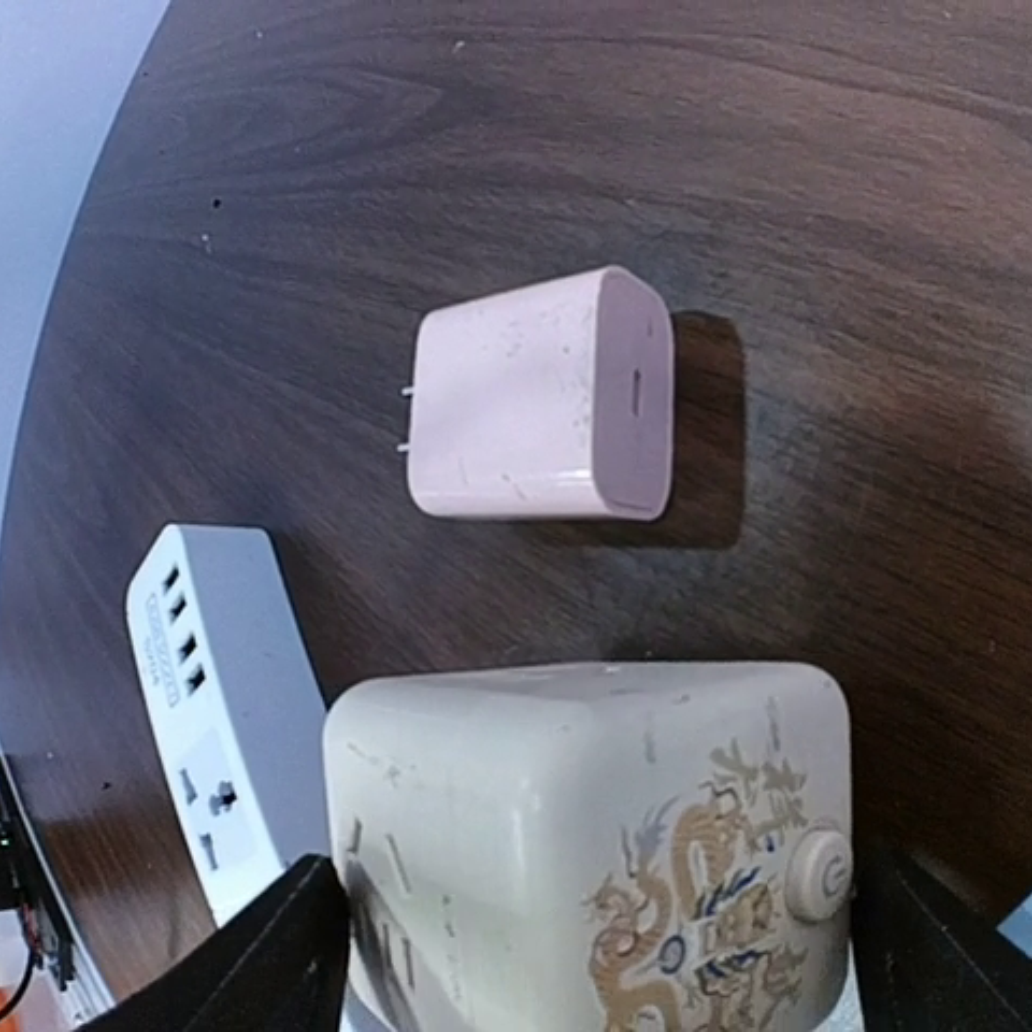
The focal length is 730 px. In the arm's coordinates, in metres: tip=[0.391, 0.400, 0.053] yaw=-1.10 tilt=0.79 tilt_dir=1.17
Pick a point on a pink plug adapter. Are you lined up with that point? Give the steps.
Pink plug adapter: pixel (542, 392)
Going straight down, the gripper lands at: (600, 902)
Error right in the image: about -0.013 m
Error up in the image: about 0.077 m
Image right, in the arm's axes = (cos(yaw), sin(yaw)) = (cos(-1.10), sin(-1.10)) = (0.454, -0.891)
Image up, in the arm's axes = (-sin(yaw), cos(yaw)) = (0.891, 0.454)
Move = error right * image right + error up * image up = -0.013 * (0.454, -0.891) + 0.077 * (0.891, 0.454) = (0.063, 0.047) m
Target = tip + move = (0.391, 0.400) + (0.063, 0.047) = (0.454, 0.447) m
Length of the move = sqrt(0.063^2 + 0.047^2) = 0.079 m
Lined up (within 0.02 m)? 0.079 >= 0.02, so no
